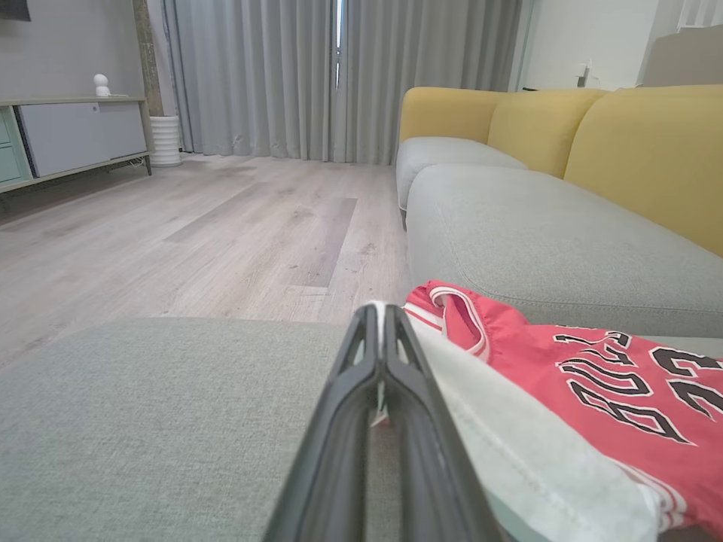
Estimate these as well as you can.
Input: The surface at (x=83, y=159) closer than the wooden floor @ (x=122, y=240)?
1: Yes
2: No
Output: 2
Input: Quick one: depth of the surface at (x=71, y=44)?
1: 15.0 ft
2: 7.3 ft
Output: 2
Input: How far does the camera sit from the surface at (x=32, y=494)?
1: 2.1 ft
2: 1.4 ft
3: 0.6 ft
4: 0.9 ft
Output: 3
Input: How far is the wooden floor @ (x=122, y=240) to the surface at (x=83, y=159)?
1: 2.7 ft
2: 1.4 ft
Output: 1
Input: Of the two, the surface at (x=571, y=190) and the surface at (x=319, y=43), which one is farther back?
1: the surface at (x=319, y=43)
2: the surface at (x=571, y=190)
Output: 1
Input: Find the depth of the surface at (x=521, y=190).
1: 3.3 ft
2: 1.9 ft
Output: 1
